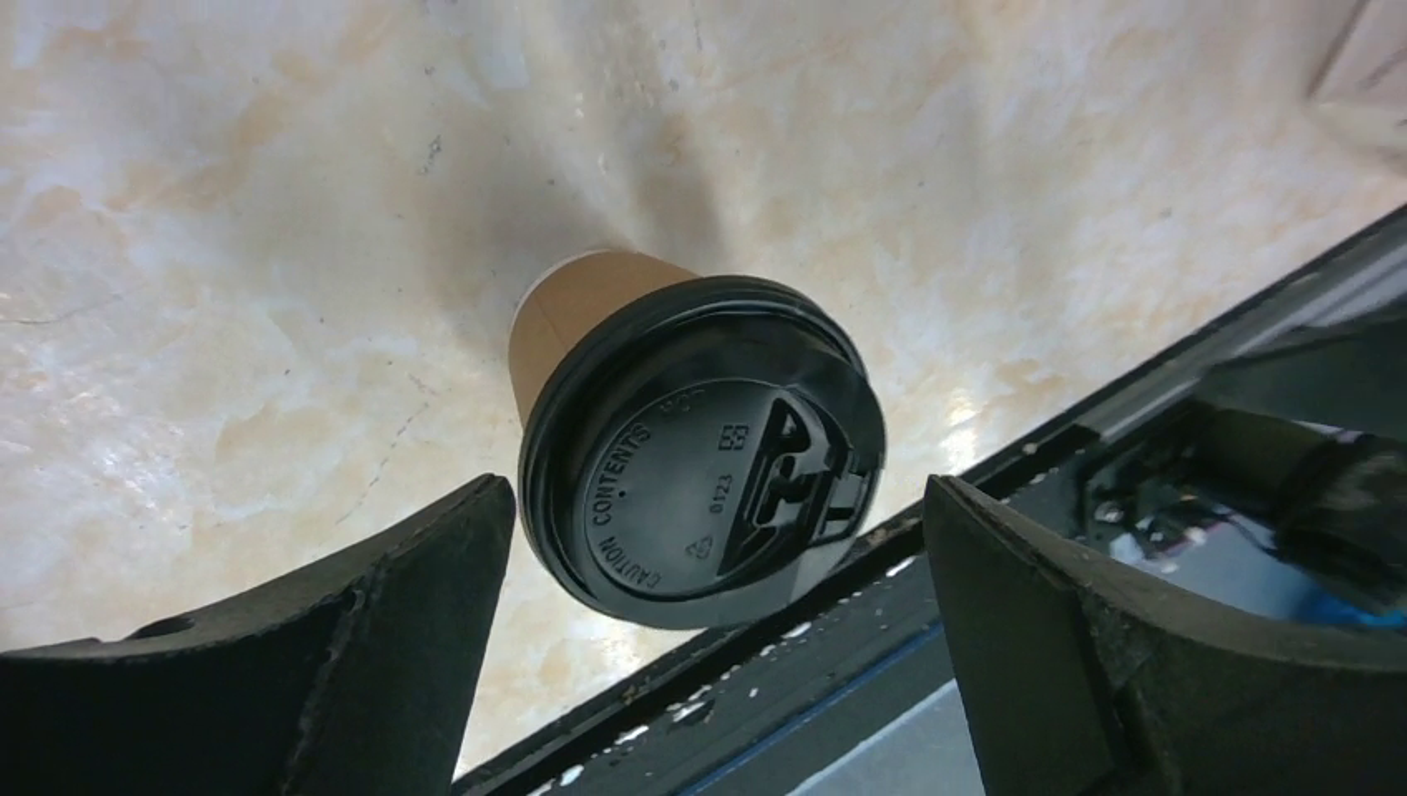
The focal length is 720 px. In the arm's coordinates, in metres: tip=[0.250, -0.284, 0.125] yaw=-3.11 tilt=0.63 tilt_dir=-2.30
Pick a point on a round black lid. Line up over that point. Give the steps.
Round black lid: at (705, 435)
Going straight down, the gripper lands at: (702, 477)
Gap right in the image ~ 0.000 m
Gap up in the image ~ 0.010 m
Image right, in the arm's axes = (cos(yaw), sin(yaw)) = (cos(-3.11), sin(-3.11)) = (-1.000, -0.032)
Image up, in the arm's axes = (-sin(yaw), cos(yaw)) = (0.032, -1.000)
Move = gap right * image right + gap up * image up = 0.000 * (-1.000, -0.032) + 0.010 * (0.032, -1.000) = (0.000, -0.010) m
Goal = tip + move = (0.250, -0.284) + (0.000, -0.010) = (0.250, -0.294) m
Distance to move = sqrt(0.000**2 + (-0.010)**2) = 0.010 m
Lined up already (within 0.02 m)? 0.010 < 0.02, so yes
